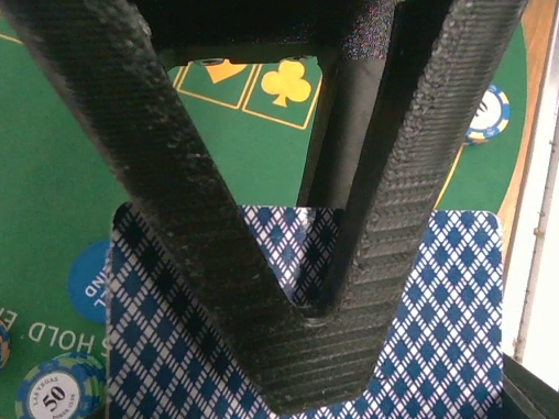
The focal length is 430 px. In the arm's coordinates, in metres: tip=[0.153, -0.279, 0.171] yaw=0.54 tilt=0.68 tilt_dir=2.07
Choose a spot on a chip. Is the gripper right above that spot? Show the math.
Chip: at (491, 119)
Where the gripper would land: (335, 366)
Offset right in the picture ≈ 0.101 m
Offset up in the picture ≈ 0.125 m
Picture right, in the arm's axes = (cos(yaw), sin(yaw)) = (cos(0.54), sin(0.54)) = (0.858, 0.514)
Picture up, in the arm's axes = (-sin(yaw), cos(yaw)) = (-0.514, 0.858)
Move = offset right × picture right + offset up × picture up = 0.101 × (0.858, 0.514) + 0.125 × (-0.514, 0.858) = (0.022, 0.159) m
New position = tip + move = (0.153, -0.279) + (0.022, 0.159) = (0.175, -0.120) m
Distance to move = √(0.022² + 0.159²) = 0.161 m
Lined up (within 0.02 m)? 0.161 ≥ 0.02, so no
